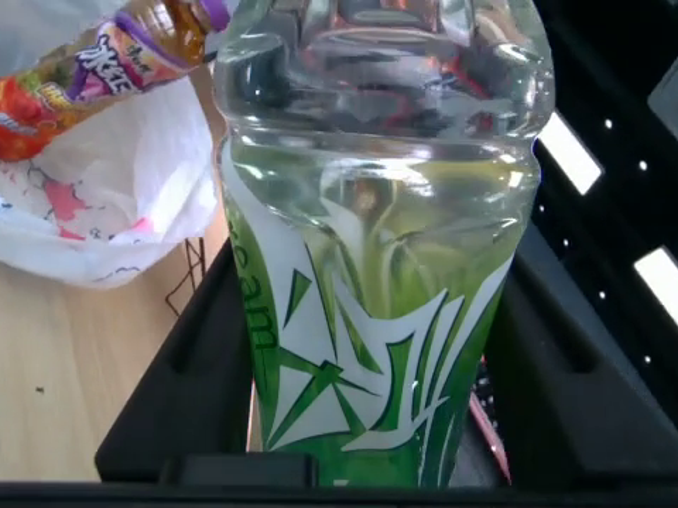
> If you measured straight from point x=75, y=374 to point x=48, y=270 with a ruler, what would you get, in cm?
Approximately 8.1 cm.
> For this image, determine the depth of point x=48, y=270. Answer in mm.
The depth is 320 mm.
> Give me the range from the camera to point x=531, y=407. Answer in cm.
8.2 cm, roughly.
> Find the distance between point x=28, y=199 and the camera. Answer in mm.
Depth: 391 mm.
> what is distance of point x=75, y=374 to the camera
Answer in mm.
It's roughly 340 mm from the lens.
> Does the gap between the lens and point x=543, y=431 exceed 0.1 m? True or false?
false
